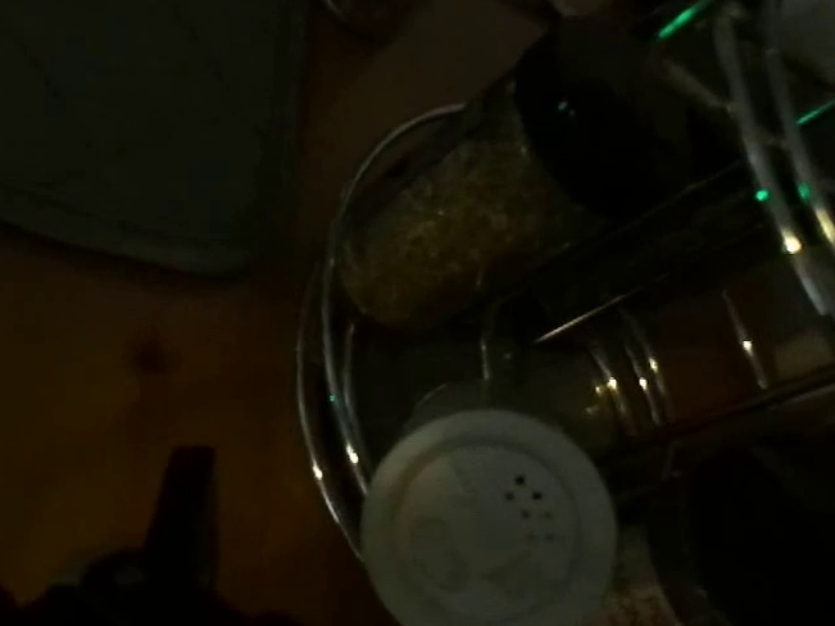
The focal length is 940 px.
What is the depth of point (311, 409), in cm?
24.1
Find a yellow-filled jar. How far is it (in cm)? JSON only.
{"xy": [452, 231], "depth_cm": 21.5}
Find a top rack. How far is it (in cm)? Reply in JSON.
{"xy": [824, 264], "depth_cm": 14.2}
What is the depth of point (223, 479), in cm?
24.0
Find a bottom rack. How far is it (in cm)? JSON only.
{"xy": [314, 431], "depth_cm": 23.8}
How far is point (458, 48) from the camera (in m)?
0.365
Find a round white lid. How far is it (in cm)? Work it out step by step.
Pixel: (489, 535)
Endpoints: (375, 592), (603, 478)
Apparent size = √((603 - 375)² + (592 - 478)²) = 255 px
Physical size ≈ 4.7 cm
Depth = focal length × physical size / apparent size = 940 × 4.7 / 255 = 17.3 cm
